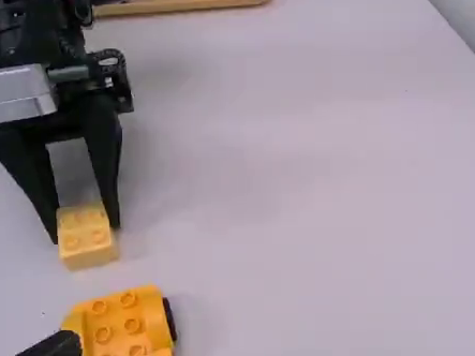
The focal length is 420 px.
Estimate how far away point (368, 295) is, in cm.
28.7
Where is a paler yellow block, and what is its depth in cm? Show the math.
Position in the image: (86, 241)
Endpoints: (80, 206), (91, 265)
Apparent size = sqrt((91 - 80)^2 + (265 - 206)^2) = 60 px
Real size: about 4.0 cm
Depth = focal length * real size / apparent size = 420 * 4.0 / 60 = 28.0 cm
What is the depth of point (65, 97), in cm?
25.3
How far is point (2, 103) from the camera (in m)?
0.195
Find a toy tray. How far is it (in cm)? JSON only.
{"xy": [160, 2], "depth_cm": 43.7}
